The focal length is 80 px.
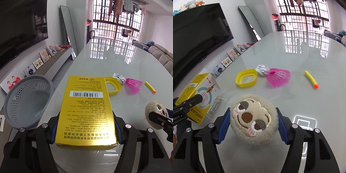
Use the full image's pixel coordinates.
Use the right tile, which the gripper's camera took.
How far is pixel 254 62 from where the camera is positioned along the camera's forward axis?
0.355 m

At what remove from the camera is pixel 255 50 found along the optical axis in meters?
0.465

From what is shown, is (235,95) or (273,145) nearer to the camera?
(273,145)

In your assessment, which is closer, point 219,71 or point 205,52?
point 205,52

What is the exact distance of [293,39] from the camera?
51.1cm

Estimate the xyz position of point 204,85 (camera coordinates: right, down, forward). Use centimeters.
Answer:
(-12.6, -0.4, 16.0)

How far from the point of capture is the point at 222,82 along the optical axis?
30.8 cm

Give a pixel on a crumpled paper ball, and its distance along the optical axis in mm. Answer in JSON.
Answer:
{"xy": [262, 69], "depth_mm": 257}

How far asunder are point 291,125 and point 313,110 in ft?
0.405

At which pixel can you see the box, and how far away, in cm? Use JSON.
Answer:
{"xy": [199, 87], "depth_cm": 14.6}

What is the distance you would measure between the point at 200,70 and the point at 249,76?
3.274 ft

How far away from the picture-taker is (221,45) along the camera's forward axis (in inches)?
41.25

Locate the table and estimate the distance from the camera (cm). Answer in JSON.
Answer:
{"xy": [318, 106], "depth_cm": 15.7}

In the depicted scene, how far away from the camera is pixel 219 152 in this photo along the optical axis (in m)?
0.125

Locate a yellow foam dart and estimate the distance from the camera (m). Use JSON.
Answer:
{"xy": [311, 78], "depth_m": 0.205}

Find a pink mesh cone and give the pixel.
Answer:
(279, 76)

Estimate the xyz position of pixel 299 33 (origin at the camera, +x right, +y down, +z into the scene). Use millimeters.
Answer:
(423, -551, 645)

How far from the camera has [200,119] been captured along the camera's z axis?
0.138 metres

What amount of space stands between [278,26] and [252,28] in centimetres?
142.9

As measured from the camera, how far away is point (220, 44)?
1.033m

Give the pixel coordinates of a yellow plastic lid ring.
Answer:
(246, 77)

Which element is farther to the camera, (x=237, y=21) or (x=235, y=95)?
(x=237, y=21)

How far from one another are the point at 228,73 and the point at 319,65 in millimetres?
389
